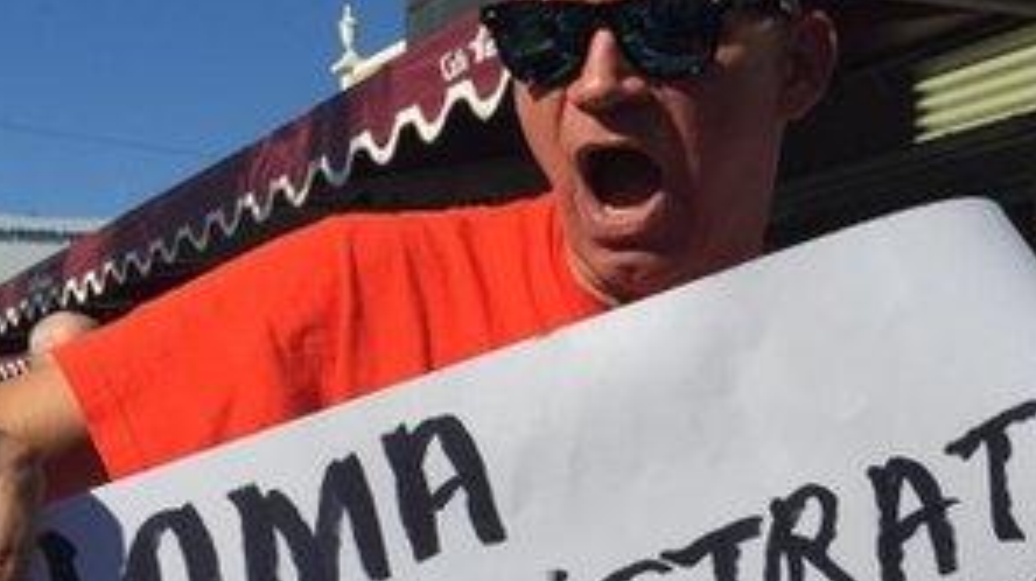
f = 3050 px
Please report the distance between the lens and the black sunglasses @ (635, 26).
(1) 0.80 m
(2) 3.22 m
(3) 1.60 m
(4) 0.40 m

(3) 1.60 m

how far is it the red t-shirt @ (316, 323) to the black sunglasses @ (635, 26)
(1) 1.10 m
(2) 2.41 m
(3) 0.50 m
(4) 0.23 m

(4) 0.23 m

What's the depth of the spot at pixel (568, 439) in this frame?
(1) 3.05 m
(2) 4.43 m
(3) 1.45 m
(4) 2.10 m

(3) 1.45 m

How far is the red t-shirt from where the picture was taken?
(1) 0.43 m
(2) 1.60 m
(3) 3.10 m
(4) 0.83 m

(2) 1.60 m

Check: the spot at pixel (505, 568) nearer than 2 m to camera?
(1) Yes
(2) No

(1) Yes

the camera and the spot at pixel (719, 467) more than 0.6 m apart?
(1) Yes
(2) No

(1) Yes

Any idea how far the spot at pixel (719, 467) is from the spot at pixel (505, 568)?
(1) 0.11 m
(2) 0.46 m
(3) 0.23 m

(1) 0.11 m

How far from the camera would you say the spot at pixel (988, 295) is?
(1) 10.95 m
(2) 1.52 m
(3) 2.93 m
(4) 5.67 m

(2) 1.52 m

